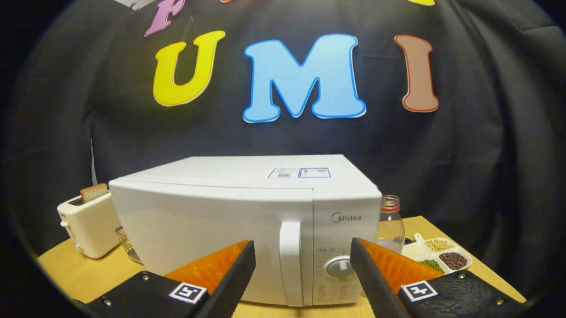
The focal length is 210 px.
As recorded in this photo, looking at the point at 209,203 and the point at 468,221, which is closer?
the point at 209,203

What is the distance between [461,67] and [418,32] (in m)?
0.201

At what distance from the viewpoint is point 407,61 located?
19.06 inches

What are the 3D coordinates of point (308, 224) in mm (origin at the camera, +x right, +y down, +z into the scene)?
(24, 76, 198)

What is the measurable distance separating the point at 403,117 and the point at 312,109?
0.275 m

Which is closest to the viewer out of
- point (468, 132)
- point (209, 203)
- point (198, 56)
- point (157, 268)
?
point (209, 203)

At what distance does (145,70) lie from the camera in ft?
2.119

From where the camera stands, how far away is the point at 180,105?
638 millimetres

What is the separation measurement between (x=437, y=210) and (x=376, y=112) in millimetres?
427

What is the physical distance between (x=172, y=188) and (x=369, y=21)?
741 mm

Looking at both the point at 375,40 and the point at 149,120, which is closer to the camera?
the point at 375,40

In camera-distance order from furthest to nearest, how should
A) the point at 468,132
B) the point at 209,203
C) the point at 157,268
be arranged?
1. the point at 468,132
2. the point at 157,268
3. the point at 209,203

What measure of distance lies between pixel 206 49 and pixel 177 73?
145 millimetres

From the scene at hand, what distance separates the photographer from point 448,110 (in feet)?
1.558

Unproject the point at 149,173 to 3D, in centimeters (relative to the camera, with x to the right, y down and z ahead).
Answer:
(-24.0, 2.8, 31.2)

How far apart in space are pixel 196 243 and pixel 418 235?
0.488 m

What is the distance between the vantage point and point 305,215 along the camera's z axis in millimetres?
197

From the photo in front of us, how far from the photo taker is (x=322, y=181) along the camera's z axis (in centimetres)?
23.6

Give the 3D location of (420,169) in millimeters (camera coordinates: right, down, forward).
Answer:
(418, 38, 528)

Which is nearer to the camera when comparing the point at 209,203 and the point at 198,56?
the point at 209,203

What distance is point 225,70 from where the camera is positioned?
0.603 meters

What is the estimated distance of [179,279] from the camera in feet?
0.274

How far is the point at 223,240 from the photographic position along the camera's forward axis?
0.216m
